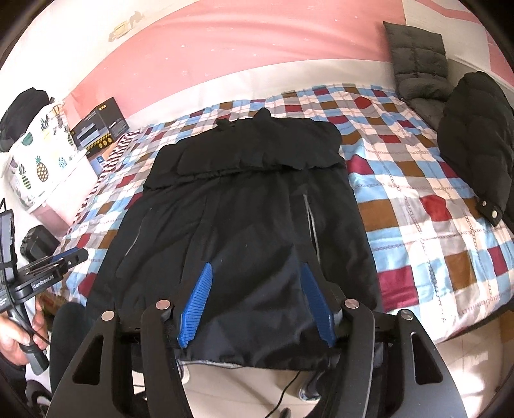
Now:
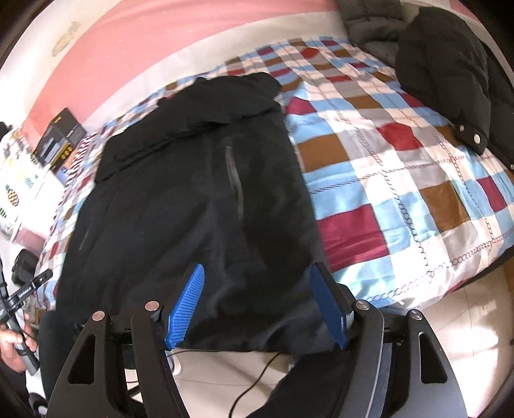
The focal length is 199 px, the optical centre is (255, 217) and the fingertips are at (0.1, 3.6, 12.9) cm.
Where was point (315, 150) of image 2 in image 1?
[373, 213]
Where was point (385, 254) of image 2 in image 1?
[416, 303]
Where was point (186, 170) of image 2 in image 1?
[262, 209]
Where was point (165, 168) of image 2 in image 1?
[236, 198]
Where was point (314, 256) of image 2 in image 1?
[377, 303]
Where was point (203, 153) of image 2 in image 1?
[280, 196]
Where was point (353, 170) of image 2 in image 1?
[401, 235]
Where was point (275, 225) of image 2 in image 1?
[350, 276]
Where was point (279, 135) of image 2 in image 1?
[348, 196]
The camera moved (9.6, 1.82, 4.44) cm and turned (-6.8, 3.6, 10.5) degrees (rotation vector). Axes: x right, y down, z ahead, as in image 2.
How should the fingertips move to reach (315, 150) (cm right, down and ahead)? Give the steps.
Match in image 1: (373, 213)
Lens distortion: too large to triangulate
Estimated depth: about 28.3 cm
Right of the camera: about 9.2 cm
Down from the camera: about -10.1 cm
From the fingertips = (right, down, depth) - fingertips = (9.2, -10.1, 28.3) - (0.1, 3.6, 12.9) = (9.1, -13.7, 15.4) cm
Between the fingers? no
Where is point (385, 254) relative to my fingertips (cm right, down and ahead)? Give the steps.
Match in image 1: (416, 303)
Lens distortion: too large to triangulate
Estimated depth: about 17.1 cm
Right of the camera: about 13.5 cm
Down from the camera: about 3.8 cm
From the fingertips = (right, down, depth) - fingertips = (13.5, 3.8, 17.1) - (0.1, 3.6, 12.9) = (13.4, 0.2, 4.2) cm
Between the fingers? no
